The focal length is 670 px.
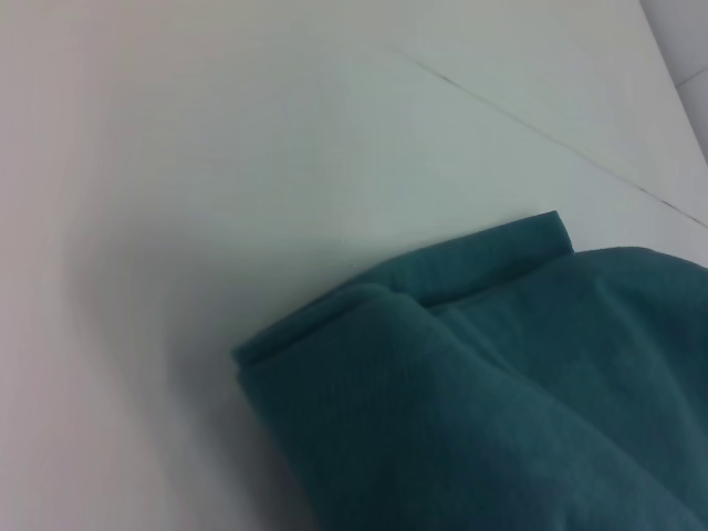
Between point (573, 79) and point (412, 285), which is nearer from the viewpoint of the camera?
point (412, 285)

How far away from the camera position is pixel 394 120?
12.30 inches

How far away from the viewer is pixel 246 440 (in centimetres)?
18.7

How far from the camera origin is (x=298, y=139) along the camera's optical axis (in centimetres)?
25.8

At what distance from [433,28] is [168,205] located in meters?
0.237

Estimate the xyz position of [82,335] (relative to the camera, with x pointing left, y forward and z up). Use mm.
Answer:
(65, 167, -16)

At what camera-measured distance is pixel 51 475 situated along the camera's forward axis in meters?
0.149

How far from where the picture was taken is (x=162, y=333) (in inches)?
7.19

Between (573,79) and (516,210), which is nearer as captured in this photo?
(516,210)

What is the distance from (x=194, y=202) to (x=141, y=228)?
0.022m

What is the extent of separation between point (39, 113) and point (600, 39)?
55.3 centimetres

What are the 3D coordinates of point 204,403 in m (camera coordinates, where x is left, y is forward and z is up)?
(0.038, 0.183, -0.036)

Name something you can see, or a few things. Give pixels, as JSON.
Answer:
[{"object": "shirt", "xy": [443, 387]}]

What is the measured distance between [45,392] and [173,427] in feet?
0.107

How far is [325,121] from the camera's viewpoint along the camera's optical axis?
27.4 cm

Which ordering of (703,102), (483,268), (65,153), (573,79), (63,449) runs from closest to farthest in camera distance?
1. (63,449)
2. (65,153)
3. (483,268)
4. (573,79)
5. (703,102)

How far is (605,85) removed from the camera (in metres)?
0.569

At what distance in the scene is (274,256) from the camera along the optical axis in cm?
22.3
